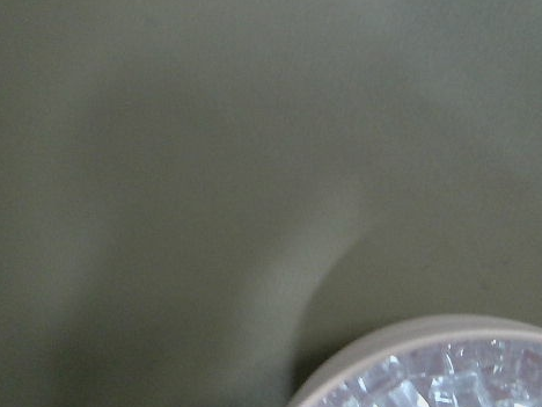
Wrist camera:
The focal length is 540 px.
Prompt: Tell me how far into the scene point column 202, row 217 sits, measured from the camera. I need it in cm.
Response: 29.7 cm.

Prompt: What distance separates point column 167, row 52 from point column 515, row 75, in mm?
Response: 184 mm.

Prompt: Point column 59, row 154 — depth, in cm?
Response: 29.8 cm.

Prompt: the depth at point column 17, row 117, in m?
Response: 0.297 m.

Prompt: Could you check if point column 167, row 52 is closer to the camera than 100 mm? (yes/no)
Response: No.

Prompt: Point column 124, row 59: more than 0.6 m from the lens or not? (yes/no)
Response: No.

